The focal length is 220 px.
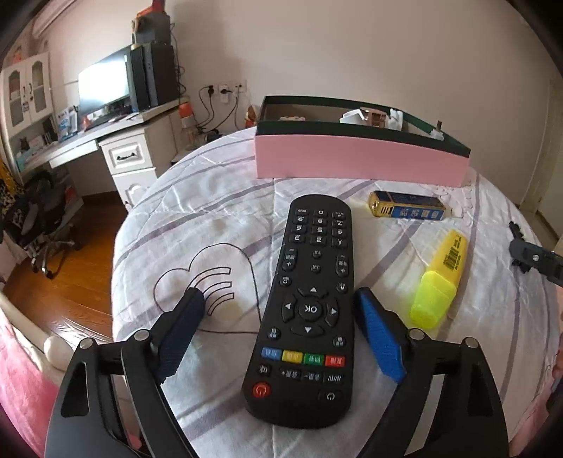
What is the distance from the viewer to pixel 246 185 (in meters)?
0.198

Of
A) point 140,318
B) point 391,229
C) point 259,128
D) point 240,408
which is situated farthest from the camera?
point 259,128

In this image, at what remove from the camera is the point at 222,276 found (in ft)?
0.396

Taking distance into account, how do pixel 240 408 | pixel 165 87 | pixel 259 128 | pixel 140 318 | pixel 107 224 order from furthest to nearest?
pixel 107 224, pixel 165 87, pixel 259 128, pixel 140 318, pixel 240 408

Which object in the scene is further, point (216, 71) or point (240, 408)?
point (216, 71)

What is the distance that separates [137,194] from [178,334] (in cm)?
111.0

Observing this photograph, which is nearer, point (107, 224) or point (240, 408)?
point (240, 408)

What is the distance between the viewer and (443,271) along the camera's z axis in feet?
0.335

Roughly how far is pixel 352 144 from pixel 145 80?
1.109 meters

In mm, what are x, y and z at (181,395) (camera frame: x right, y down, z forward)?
(-43, 73, 70)

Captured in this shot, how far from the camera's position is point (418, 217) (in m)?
0.166

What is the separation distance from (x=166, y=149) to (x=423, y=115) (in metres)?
1.632

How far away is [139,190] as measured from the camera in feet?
3.016

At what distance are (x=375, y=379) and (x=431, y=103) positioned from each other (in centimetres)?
171.0

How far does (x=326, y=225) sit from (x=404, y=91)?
149.3cm

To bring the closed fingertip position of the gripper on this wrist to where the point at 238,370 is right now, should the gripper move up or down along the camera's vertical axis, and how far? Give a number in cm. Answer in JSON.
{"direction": "down", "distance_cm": 2.7}

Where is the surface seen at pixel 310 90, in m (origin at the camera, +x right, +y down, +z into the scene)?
(0.200, -0.834, 1.070)

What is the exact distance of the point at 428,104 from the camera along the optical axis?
1034 mm

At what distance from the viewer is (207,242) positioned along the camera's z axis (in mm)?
142

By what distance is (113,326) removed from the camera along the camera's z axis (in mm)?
95

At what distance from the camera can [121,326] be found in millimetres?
95

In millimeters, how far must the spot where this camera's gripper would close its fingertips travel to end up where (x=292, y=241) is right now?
31

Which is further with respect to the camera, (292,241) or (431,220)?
(431,220)

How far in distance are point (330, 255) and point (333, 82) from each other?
51.80 inches

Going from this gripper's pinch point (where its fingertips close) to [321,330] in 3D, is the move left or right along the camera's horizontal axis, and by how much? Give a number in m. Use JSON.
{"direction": "right", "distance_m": 0.020}

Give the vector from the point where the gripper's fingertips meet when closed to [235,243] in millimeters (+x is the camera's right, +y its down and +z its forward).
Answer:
(-26, -27, 10)

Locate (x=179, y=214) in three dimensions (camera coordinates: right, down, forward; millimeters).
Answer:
(-78, -14, 165)
